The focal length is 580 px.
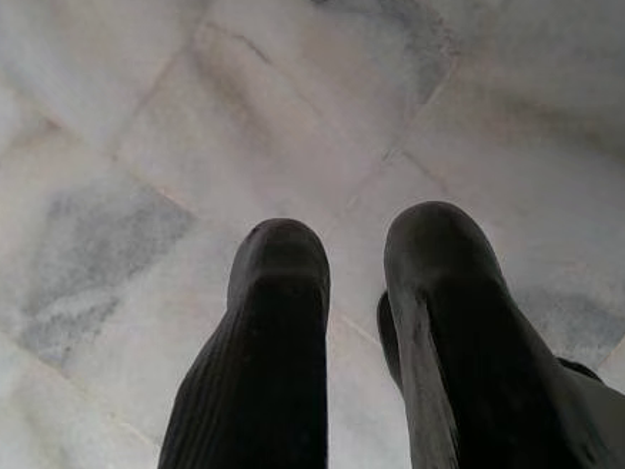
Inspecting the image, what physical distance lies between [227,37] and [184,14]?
0.060 m

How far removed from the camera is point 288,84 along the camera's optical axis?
0.658 m

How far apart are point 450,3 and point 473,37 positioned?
0.154ft

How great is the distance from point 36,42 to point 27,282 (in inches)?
11.45

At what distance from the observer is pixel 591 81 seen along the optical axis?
61.9 centimetres

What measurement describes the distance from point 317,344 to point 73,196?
2.225ft

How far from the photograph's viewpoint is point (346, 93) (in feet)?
2.131

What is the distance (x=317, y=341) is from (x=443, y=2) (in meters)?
0.648

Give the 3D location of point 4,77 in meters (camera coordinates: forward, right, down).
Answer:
(0.700, -0.374, -0.191)

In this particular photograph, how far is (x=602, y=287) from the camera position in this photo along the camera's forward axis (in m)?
0.611

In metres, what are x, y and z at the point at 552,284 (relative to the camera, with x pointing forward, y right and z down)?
(0.618, 0.256, 0.053)

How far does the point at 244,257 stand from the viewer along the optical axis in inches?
3.74

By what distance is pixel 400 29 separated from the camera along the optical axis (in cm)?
64.4

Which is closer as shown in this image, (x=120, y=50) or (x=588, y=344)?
(x=588, y=344)

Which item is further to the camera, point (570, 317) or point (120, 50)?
point (120, 50)

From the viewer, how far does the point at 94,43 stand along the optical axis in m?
0.687

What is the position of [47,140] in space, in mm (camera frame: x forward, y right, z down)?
(690, -316, -112)

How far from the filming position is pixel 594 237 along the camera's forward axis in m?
0.614

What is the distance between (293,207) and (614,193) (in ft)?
1.133

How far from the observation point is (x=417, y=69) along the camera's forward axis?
641mm

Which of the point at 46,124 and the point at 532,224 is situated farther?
the point at 46,124
